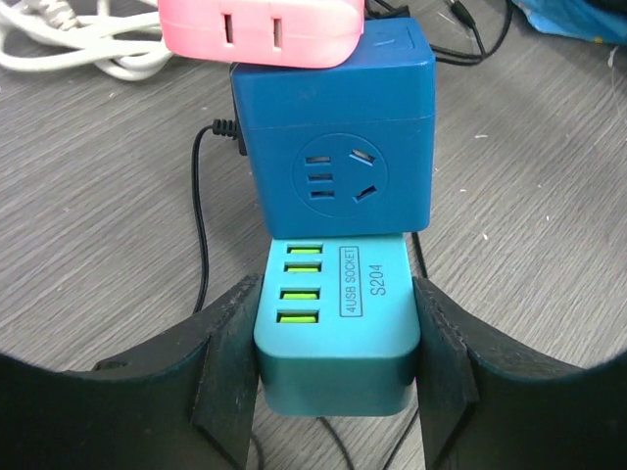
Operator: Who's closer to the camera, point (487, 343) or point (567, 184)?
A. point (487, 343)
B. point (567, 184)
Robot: A
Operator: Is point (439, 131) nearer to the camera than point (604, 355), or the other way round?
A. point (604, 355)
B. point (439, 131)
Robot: A
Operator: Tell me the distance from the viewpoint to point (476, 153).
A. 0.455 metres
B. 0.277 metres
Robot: B
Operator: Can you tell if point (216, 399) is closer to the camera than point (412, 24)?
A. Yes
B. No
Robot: A
